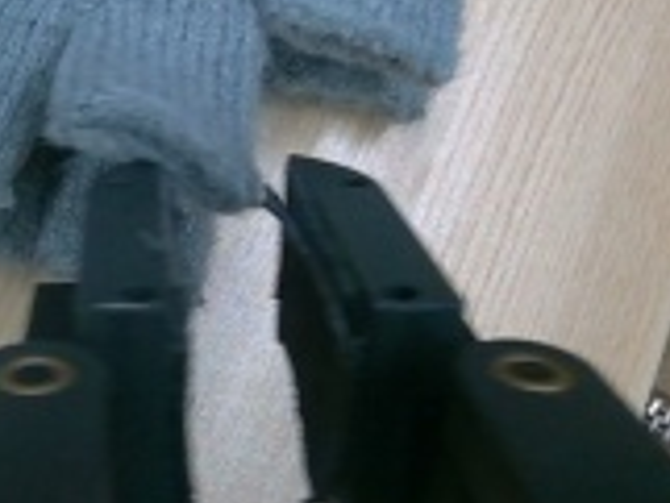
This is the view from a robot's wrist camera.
The camera depth at the spot at (389, 392) is 82 millimetres.
Of the two, the spot at (518, 18) and the spot at (22, 22), the farther is the spot at (518, 18).
In this image, the depth of the spot at (522, 180) is roughly 157 millimetres.
